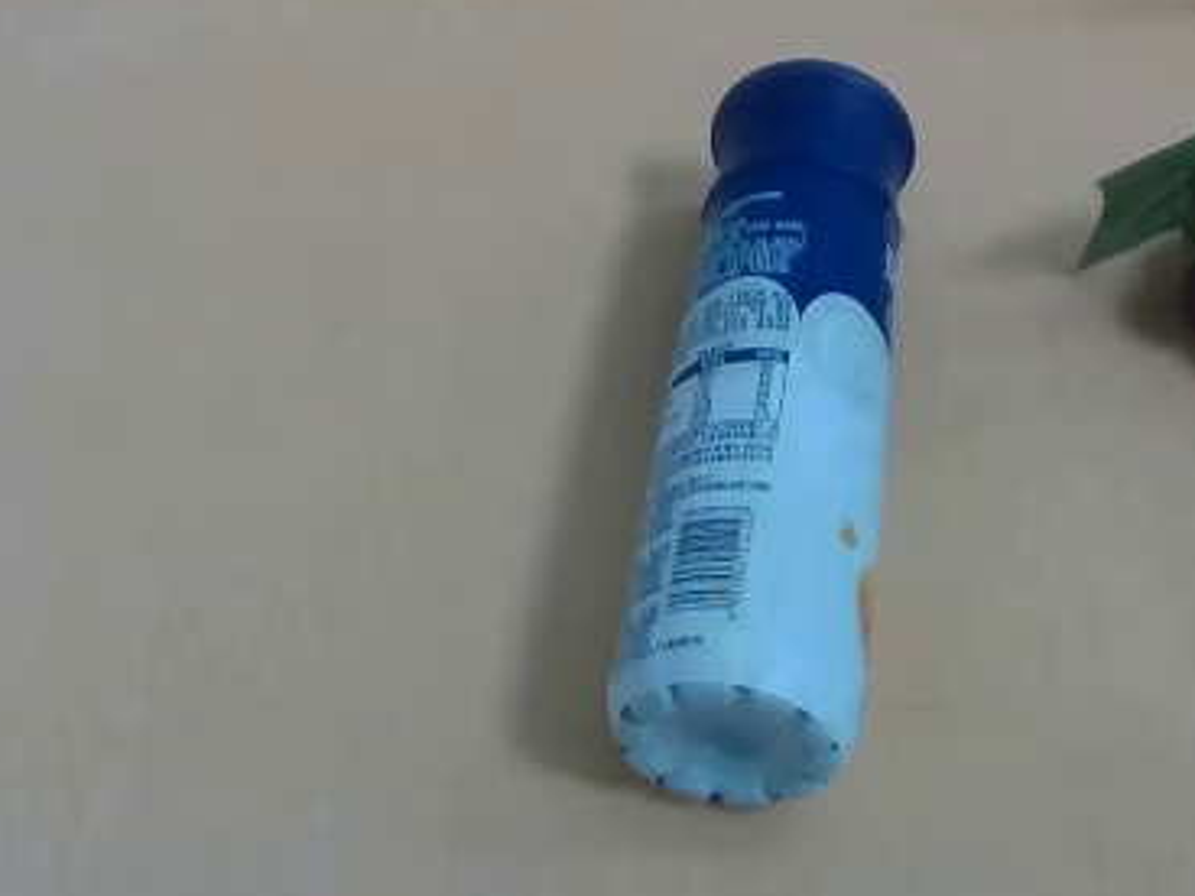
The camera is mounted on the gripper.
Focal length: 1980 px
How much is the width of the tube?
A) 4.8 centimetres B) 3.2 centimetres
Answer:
A
